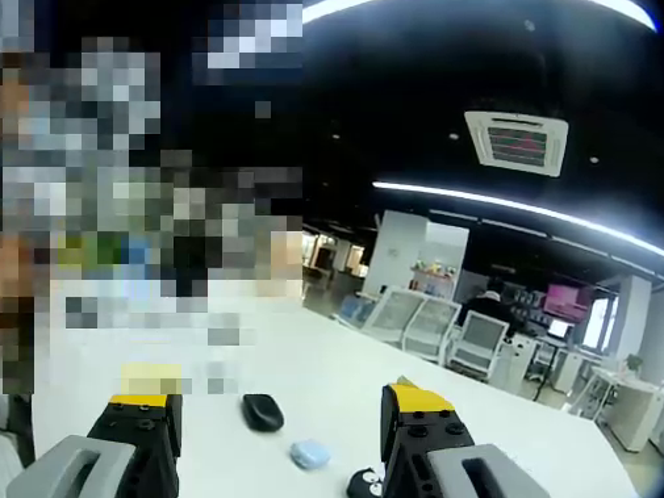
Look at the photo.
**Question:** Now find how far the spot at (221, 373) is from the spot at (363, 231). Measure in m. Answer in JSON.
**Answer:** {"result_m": 5.544}

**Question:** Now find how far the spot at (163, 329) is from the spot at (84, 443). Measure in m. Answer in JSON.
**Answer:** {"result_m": 0.640}

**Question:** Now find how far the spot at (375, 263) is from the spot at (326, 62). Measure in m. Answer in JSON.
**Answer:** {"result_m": 4.294}

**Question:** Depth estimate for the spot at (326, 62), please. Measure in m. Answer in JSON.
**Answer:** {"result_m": 1.988}

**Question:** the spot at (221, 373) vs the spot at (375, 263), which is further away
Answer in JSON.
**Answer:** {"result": "spot at (375, 263)"}

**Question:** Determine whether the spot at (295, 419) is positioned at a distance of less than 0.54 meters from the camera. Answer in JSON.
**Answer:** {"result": true}

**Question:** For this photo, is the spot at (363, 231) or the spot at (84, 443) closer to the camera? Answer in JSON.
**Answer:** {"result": "spot at (84, 443)"}

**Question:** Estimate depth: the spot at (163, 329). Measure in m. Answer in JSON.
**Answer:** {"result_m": 0.564}

